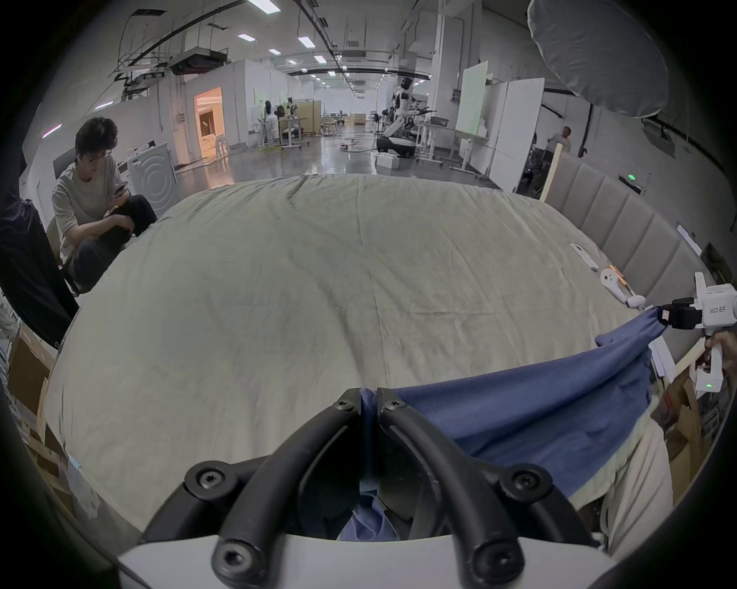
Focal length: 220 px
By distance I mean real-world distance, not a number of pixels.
Operator: What is the direct line distance between the point at (302,410) and the point at (277,349)?
Robot: 9.1 centimetres
Operator: The point at (302,410) — depth?
Robot: 22.1 centimetres
Operator: Between the point at (188,386) and the point at (516,192), which is further from where the shot was taken?
Robot: the point at (516,192)
Operator: Which is nearer to us in this shot, the point at (538,284) or the point at (277,349)?
Robot: the point at (277,349)
